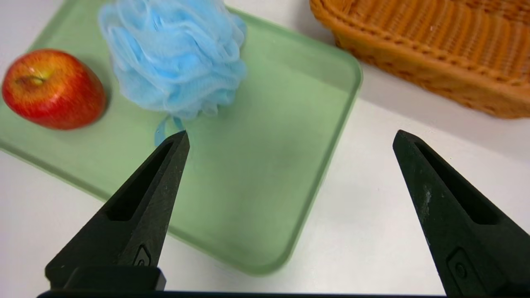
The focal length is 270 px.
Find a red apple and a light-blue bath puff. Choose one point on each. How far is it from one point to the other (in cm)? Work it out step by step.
Red apple: pixel (54, 89), depth ≈ 24.5 cm
Light-blue bath puff: pixel (175, 58), depth ≈ 23.2 cm
Difference across the image ≈ 12.0 cm
Depth difference = 24.5 − 23.2 = 1.3 cm
Total distance = √(difference across the image² + depth difference²) = √(12.0² + 1.3²) = 12.1 cm
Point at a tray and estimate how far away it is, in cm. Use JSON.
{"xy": [256, 174], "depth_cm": 29.2}
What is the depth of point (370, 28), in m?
0.242
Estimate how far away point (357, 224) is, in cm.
28.0
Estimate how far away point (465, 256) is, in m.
0.071
